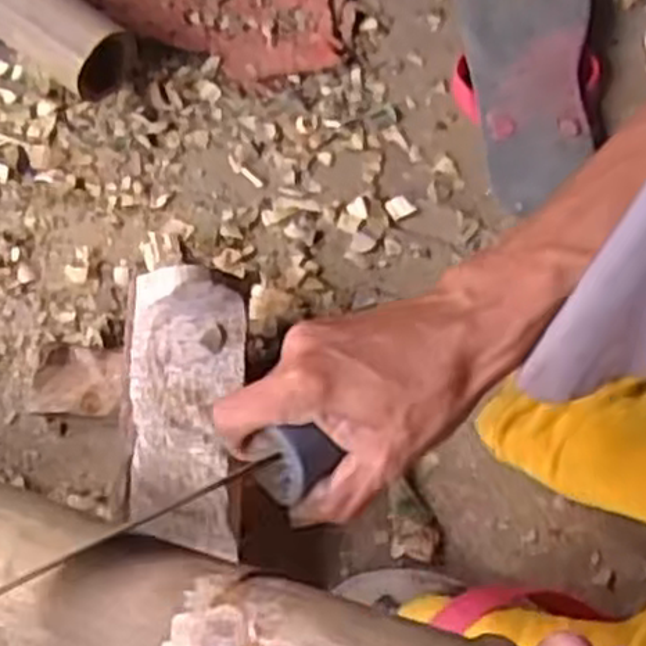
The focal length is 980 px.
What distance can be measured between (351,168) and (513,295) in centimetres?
28.6

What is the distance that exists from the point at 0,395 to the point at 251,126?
246 mm

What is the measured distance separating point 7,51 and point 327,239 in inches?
10.74

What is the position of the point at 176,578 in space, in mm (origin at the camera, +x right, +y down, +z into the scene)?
(-56, 95, 375)

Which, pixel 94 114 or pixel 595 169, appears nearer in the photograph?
pixel 595 169

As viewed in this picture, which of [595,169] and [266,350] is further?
[266,350]

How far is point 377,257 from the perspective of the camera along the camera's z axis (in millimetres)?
651

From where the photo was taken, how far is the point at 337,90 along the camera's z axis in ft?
2.263

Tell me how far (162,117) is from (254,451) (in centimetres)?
32.9

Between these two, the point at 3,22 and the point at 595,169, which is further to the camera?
the point at 3,22

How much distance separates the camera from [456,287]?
1.383 feet

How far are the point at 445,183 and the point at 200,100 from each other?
183 mm

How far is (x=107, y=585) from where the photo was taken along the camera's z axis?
1.252ft

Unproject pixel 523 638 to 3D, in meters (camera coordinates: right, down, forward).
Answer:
(0.100, 0.158, 0.516)

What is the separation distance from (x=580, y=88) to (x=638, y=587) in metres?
0.330

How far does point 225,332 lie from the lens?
549 mm

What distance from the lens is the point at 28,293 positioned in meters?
0.628

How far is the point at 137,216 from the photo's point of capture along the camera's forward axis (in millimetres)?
653

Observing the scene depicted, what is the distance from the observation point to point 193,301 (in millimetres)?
538

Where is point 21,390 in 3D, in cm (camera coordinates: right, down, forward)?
(-18.8, 4.1, 60.6)

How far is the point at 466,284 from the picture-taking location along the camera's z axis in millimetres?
420
